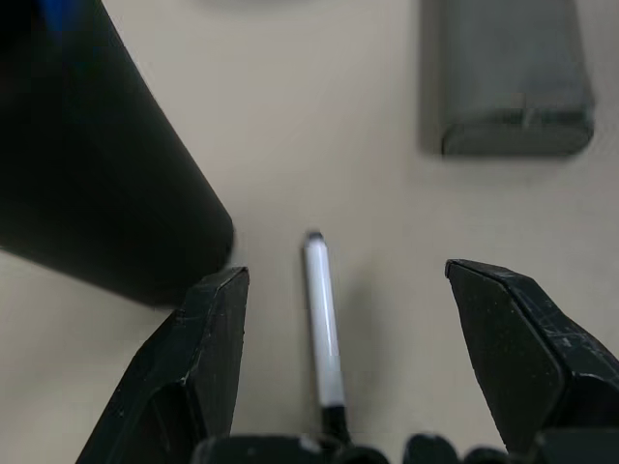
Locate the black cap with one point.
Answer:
[335,422]

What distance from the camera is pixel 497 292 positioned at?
0.255 feet

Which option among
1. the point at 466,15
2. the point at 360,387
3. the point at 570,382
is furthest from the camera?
the point at 466,15

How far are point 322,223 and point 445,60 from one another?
0.098m

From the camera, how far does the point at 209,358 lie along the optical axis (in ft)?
0.220

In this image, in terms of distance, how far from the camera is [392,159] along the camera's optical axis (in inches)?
6.68

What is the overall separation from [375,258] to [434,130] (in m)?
0.072

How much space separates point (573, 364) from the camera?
5.9 cm

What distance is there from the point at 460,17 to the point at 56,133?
17.8cm

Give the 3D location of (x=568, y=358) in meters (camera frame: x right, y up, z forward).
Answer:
(0.041, -0.020, 0.060)

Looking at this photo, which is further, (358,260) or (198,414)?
(358,260)

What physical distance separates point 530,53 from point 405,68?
0.183ft

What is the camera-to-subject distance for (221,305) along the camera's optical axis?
0.076 metres

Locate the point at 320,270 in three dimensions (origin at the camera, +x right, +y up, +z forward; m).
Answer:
(0.004, -0.013, 0.140)

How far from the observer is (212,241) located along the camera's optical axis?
141 millimetres

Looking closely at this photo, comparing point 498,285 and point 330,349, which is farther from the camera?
point 330,349

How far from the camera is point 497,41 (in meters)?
0.167

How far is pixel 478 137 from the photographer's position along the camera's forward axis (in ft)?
0.527
